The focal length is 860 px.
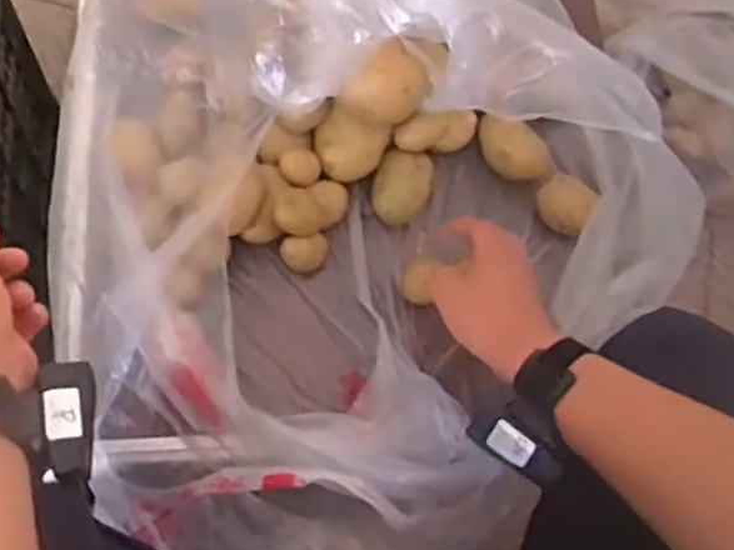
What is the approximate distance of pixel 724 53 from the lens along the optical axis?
3.547 feet

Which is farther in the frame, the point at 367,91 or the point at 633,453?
the point at 367,91

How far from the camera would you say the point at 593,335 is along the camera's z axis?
2.301 feet

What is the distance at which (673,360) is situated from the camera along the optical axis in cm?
67.9

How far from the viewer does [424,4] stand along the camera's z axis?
63.3 centimetres

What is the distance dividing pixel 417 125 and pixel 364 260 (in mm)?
137

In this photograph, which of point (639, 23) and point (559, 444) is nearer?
point (559, 444)

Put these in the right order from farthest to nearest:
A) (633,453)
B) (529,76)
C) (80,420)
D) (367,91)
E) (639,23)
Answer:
(639,23)
(367,91)
(529,76)
(633,453)
(80,420)

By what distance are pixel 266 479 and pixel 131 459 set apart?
150 mm

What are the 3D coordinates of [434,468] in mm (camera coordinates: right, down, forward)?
(51, 152, 699)

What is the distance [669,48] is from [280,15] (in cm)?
62.4

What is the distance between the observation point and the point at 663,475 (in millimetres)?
545

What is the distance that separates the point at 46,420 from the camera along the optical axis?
50.1cm

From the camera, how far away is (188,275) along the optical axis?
717 mm

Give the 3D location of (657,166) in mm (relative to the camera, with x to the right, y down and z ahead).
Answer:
(218, -83, 668)

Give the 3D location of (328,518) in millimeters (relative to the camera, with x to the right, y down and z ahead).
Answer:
(-34, 201, 730)

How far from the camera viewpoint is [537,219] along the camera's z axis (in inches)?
32.65

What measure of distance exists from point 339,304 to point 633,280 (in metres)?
0.249

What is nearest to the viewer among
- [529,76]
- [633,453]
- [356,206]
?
[633,453]

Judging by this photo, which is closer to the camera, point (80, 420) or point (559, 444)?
point (80, 420)

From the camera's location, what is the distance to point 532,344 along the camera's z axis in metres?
0.637

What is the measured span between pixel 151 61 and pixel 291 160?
0.160 meters

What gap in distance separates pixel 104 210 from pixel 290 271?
17.6cm
